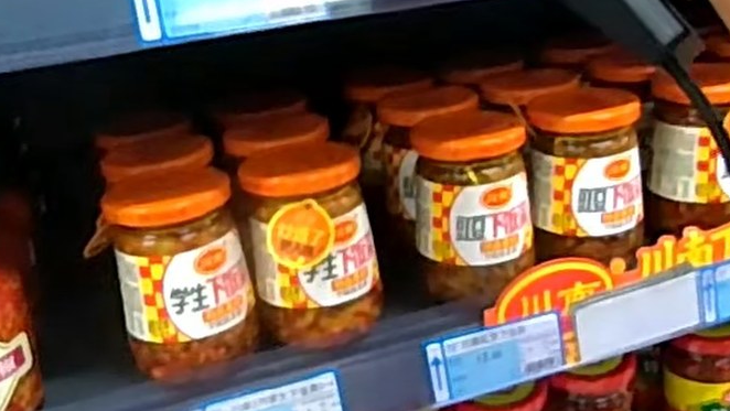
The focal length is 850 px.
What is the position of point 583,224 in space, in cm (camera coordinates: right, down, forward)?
(12.9, 1.1, 49.5)

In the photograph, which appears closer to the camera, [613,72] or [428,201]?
[428,201]

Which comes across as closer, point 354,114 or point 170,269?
point 170,269

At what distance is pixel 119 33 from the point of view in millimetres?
366

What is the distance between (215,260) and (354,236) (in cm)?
7.4

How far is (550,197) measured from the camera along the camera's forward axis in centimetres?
50.1

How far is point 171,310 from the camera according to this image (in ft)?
1.419

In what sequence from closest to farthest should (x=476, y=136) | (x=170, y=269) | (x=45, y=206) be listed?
(x=170, y=269), (x=476, y=136), (x=45, y=206)

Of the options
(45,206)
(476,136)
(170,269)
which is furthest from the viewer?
(45,206)

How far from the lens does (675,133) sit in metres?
0.518

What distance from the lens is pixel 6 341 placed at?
0.418m

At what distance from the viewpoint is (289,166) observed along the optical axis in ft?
1.468

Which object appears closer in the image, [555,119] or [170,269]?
[170,269]

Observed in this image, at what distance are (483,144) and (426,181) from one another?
0.126 ft

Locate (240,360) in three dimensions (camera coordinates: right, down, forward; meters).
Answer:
(-0.067, 0.084, 0.459)

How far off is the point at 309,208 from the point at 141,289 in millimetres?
94

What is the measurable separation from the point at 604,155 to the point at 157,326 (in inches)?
10.71

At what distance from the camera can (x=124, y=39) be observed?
0.367 metres

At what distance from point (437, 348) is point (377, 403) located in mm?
46

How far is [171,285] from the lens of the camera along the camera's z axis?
1.410ft

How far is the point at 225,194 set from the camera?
435 millimetres

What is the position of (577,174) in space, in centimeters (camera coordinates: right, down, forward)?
(12.3, -1.8, 48.7)

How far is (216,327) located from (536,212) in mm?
204
